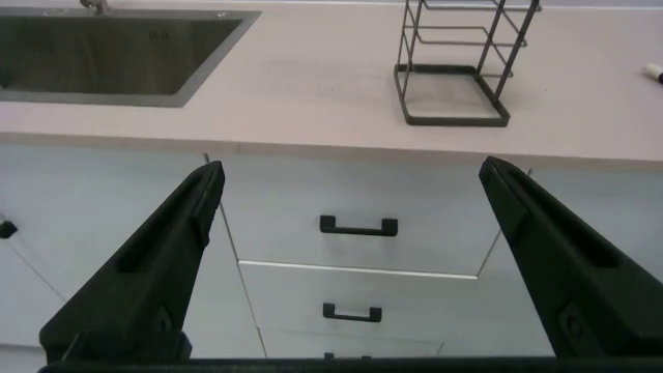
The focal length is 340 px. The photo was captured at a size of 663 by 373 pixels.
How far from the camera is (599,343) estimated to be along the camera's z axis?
73 mm

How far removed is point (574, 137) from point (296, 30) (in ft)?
1.569

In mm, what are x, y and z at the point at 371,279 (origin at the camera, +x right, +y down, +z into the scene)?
(64, 131, 518)

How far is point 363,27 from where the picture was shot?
2.080 feet

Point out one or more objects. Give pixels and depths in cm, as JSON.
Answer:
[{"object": "drawers", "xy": [414, 244], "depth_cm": 45.5}]

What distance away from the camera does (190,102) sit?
39.8 centimetres

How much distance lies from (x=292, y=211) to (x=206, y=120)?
0.488 feet

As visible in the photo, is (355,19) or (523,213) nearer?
(523,213)

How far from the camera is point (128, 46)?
73.1 centimetres

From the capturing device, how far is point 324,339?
67.2 centimetres

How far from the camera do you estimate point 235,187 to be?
16.12 inches

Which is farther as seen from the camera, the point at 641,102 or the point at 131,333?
the point at 641,102

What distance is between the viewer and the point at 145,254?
8.7 cm

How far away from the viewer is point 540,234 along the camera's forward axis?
0.095 meters

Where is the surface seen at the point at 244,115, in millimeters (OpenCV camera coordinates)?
(-93, -85, 372)

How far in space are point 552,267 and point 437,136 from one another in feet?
0.882

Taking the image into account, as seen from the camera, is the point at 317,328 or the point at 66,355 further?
the point at 317,328

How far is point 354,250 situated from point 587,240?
0.396m
